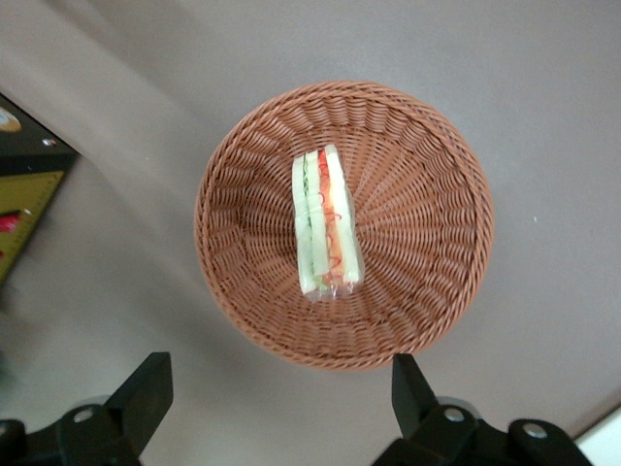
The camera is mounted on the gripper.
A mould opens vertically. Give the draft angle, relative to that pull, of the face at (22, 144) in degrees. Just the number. 0
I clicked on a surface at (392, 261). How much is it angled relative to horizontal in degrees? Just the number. 2
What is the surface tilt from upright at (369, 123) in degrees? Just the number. 31
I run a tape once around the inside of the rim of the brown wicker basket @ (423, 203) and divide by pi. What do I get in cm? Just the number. 27.4
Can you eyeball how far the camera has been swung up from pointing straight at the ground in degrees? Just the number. 15
